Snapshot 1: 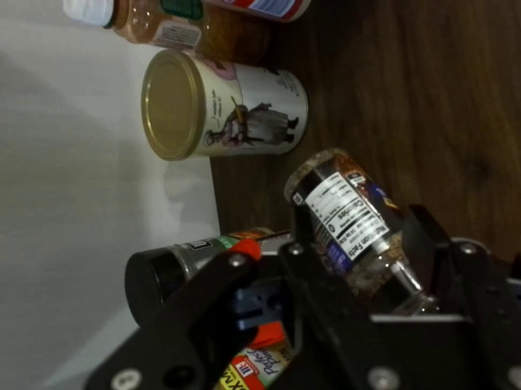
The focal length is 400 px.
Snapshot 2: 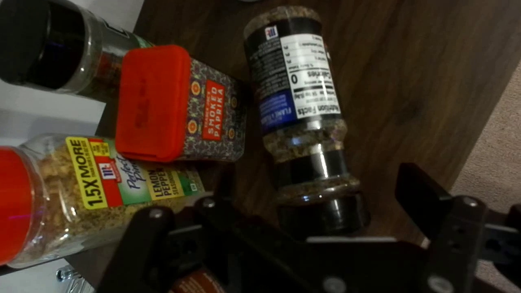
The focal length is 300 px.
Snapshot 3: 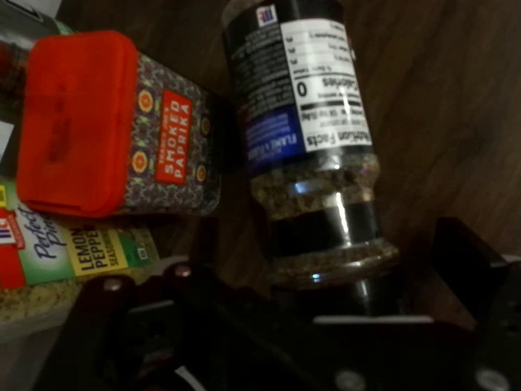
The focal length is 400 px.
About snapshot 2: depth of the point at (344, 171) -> 159 millimeters
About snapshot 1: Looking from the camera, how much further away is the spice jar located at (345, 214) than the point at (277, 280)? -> 91 millimeters
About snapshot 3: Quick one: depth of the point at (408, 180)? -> 174 millimeters
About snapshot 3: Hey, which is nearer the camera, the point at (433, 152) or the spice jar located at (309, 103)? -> The spice jar located at (309, 103)
